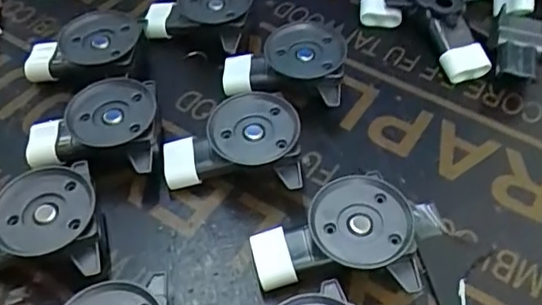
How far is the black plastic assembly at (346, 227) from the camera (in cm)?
24.2
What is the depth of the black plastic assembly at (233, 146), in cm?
27.1
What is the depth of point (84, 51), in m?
0.294
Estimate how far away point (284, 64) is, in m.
0.293
